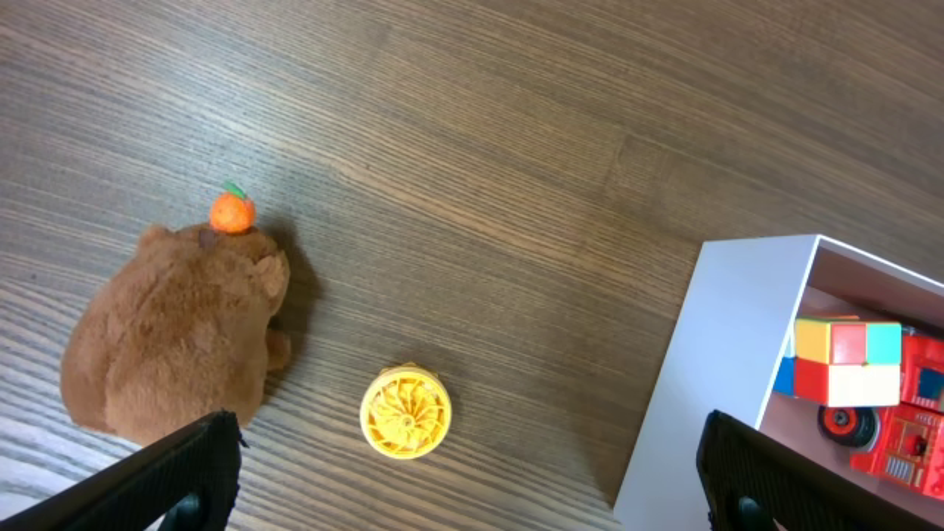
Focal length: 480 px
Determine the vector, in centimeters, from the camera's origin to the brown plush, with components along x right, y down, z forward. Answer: (-12.4, 3.4, 19.8)
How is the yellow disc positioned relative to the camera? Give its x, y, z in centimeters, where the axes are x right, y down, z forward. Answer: (-3.8, 7.7, 26.8)
